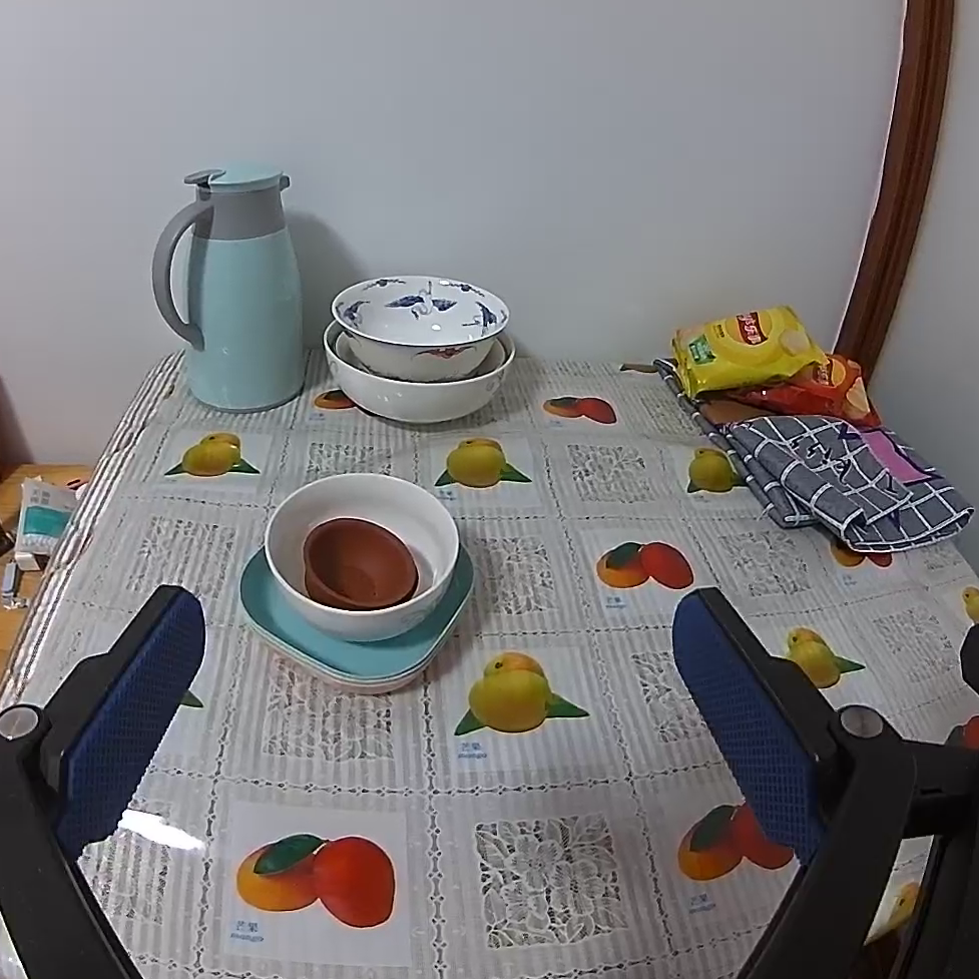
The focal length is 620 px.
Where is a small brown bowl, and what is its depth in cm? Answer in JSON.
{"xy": [359, 560], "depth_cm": 38.6}
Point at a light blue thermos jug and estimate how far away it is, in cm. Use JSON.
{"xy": [239, 298], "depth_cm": 54.8}
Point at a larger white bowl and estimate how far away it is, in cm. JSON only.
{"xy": [419, 392], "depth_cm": 55.4}
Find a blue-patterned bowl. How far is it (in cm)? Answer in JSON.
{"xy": [419, 319], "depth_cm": 68.8}
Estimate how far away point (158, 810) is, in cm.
26.9
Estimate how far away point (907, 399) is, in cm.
70.4
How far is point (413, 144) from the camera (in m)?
0.62
